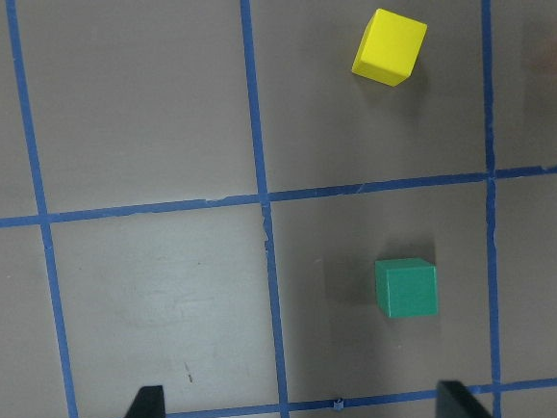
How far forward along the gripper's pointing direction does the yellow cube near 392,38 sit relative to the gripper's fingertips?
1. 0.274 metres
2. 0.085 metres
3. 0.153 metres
1

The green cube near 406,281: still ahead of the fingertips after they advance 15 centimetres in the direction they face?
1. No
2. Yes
2

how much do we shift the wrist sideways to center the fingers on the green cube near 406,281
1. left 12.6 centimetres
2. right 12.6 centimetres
2

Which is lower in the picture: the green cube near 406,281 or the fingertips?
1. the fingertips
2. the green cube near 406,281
1

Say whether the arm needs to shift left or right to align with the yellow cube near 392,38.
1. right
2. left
1

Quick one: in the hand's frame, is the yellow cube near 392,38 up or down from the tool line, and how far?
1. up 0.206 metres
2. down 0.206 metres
1

